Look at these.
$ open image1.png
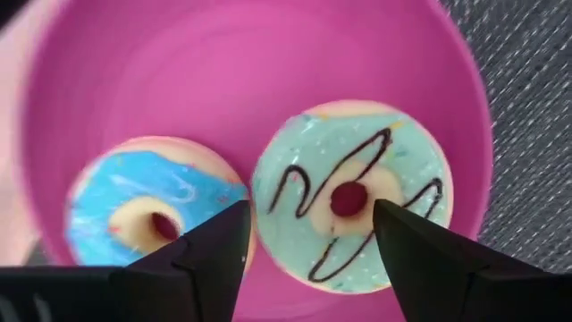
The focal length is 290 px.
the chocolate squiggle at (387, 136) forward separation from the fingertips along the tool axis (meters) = 0.007
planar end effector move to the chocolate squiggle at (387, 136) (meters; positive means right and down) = 0.026, -0.029
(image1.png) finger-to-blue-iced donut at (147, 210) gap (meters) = 0.069
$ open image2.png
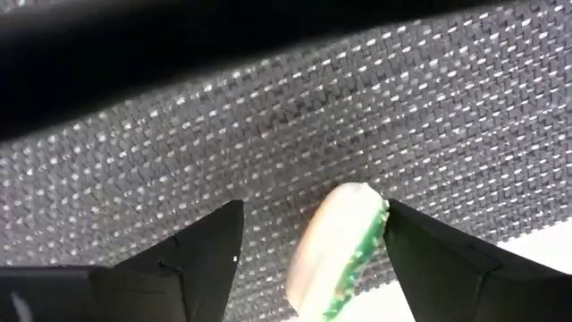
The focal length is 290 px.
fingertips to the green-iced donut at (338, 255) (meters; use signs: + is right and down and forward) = 0.007, 0.006, -0.017
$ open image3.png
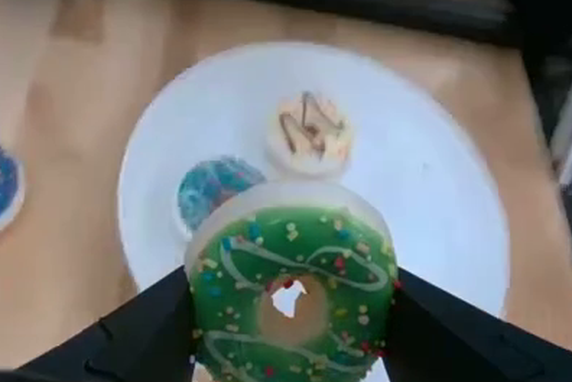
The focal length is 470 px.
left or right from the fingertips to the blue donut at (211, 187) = left
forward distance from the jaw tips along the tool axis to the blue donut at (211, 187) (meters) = 0.122
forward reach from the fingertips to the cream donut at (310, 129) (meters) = 0.160
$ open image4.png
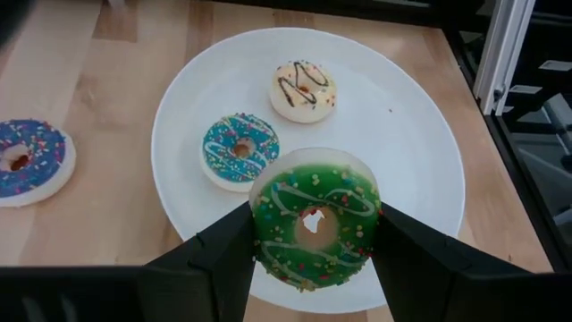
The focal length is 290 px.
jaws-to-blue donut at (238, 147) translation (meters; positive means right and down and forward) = -0.039, -0.006, 0.068
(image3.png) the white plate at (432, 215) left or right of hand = right
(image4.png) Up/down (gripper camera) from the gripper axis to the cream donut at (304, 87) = up
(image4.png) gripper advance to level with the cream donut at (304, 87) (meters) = 0.111
